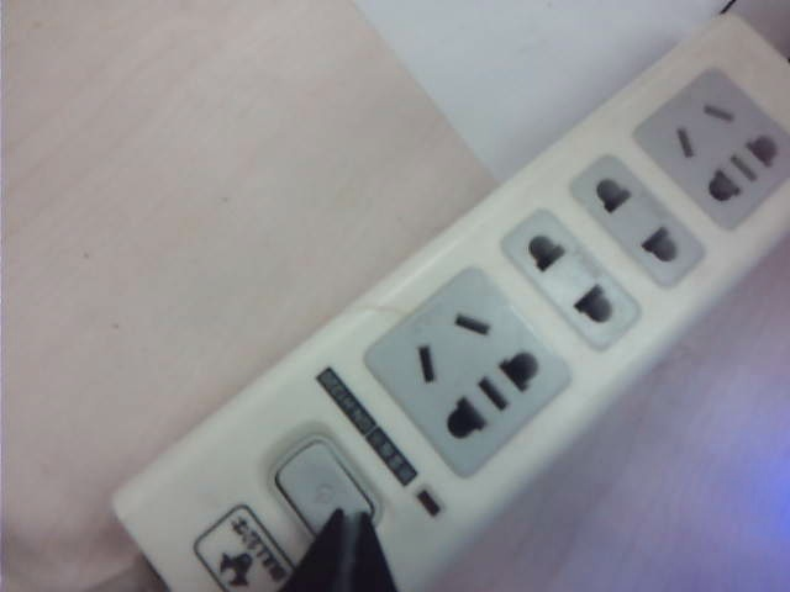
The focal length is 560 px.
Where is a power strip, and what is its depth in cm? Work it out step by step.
Location: (424, 407)
Edges: (420, 252), (571, 441)
Apparent size = √((571 − 420)² + (441 − 252)²) = 242 px
Real size ≈ 5.3 cm
Depth = focal length × real size / apparent size = 560 × 5.3 / 242 = 12.3 cm
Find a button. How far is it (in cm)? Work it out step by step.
Location: (314, 480)
Edges: (297, 511), (347, 474)
Apparent size = √((347 − 297)² + (511 − 474)²) = 62 px
Real size ≈ 1.2 cm
Depth = focal length × real size / apparent size = 560 × 1.2 / 62 = 10.8 cm
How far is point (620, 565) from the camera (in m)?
0.15
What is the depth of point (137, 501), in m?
0.11
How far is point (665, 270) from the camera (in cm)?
13.2
